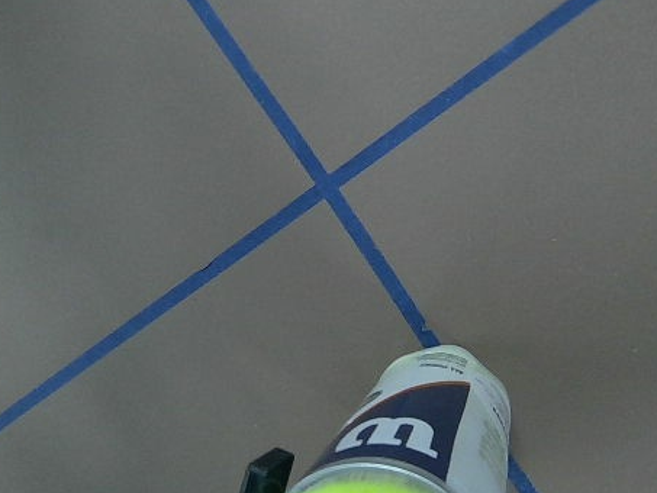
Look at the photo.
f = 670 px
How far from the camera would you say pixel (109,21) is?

0.430 m.

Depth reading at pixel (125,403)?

Depth: 0.450 m.

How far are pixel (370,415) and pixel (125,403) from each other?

Around 0.260 m, point to point.

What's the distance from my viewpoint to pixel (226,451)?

About 0.434 m.

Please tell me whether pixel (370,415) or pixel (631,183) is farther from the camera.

It would be pixel (631,183).

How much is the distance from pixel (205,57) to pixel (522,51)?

Roughly 0.187 m.

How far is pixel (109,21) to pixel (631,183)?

Best guess: 0.327 m.

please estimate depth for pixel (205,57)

Approximately 0.417 m.

